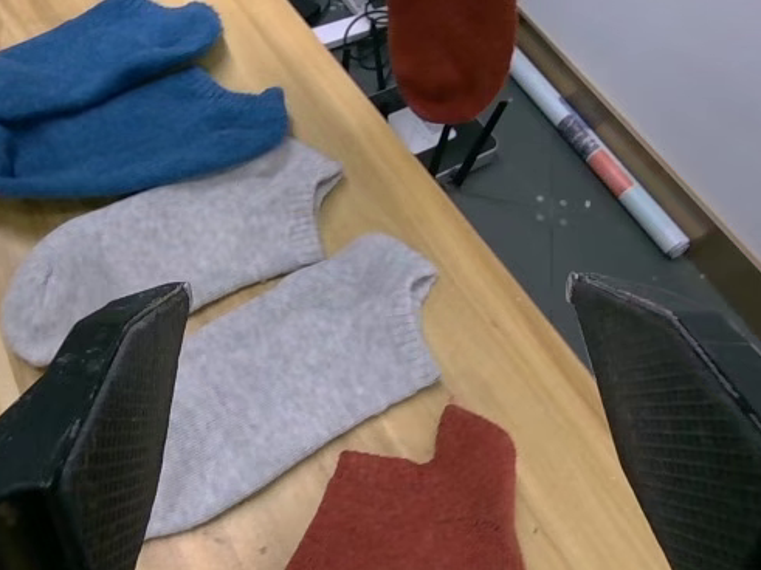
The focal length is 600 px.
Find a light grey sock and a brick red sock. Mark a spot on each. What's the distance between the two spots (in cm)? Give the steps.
Light grey sock: at (234, 228), depth ≈ 32.2 cm
Brick red sock: at (403, 533), depth ≈ 24.0 cm
Difference across the image ≈ 14.7 cm
Depth difference = 32.2 - 24.0 = 8.2 cm
Straight-line distance = sqrt(difference across the image^2 + depth difference^2) = sqrt(14.7^2 + 8.2^2) = 16.8 cm
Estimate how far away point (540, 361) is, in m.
0.28
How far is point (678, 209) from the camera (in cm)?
105.0
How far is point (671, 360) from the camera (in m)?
0.07
